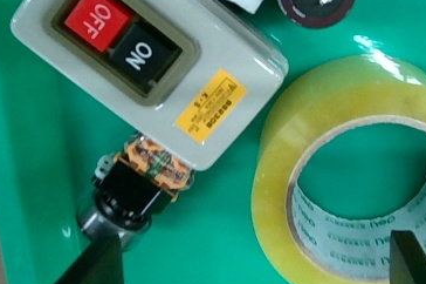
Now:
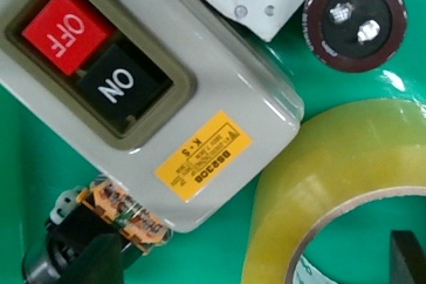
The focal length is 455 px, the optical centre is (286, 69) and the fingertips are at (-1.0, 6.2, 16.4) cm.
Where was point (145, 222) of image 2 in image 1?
[171, 171]
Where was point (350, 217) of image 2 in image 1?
[335, 150]
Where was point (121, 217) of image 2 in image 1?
[151, 169]
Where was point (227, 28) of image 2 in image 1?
[220, 6]
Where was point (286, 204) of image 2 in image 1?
[279, 140]
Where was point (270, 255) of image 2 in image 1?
[271, 183]
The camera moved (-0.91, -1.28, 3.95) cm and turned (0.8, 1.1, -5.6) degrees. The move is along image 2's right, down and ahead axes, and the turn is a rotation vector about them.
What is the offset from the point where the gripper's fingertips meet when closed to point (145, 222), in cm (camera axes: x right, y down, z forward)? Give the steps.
Match in image 1: (171, 171)
Lens distortion: small
Corrected for the turn = (171, 171) rotated by (-0.8, -1.1, 5.6) degrees = (151, 166)
Parallax in y = 166 - 222 = -56 px
Pixels from centre = 166 - 69 = 97 px
Depth = (focal length · move down - pixels from centre · move ahead) / parallax = (455 · (-1.28) - 97 · 3.95) / (-56) = (-582.4 - 383.15) / (-56) = -965.55 / (-56) = 17.2 cm
Right of the camera = (x - centre x) · depth / focal length = (145 - 286) · 17.2 / 455 = -5.3 cm
Down from the camera = (y - centre y) · depth / focal length = (222 - 69) · 17.2 / 455 = 5.8 cm
Offset = (right, down, depth) - fingertips = (-5.3, 5.8, 17.2) - (-1.0, 6.2, 16.4) = (-4.3, -0.4, 0.8) cm
Would the fingertips close on that exact spot? maybe
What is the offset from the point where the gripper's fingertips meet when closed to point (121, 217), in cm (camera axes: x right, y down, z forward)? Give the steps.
Match in image 1: (151, 169)
Lens distortion: small
Corrected for the turn = (151, 169) rotated by (-0.8, -1.1, 5.6) degrees = (131, 162)
Parallax in y = 162 - 217 = -55 px
Pixels from centre = 162 - 69 = 93 px
Depth = (focal length · move down - pixels from centre · move ahead) / parallax = (455 · (-1.28) - 93 · 3.95) / (-55) = (-582.4 - 367.35) / (-55) = -949.75 / (-55) = 17.3 cm
Right of the camera = (x - centre x) · depth / focal length = (121 - 286) · 17.3 / 455 = -6.3 cm
Down from the camera = (y - centre y) · depth / focal length = (217 - 69) · 17.3 / 455 = 5.6 cm
Offset = (right, down, depth) - fingertips = (-6.3, 5.6, 17.3) - (-1.0, 6.2, 16.4) = (-5.3, -0.6, 0.9) cm
Would the fingertips close on that exact spot? no
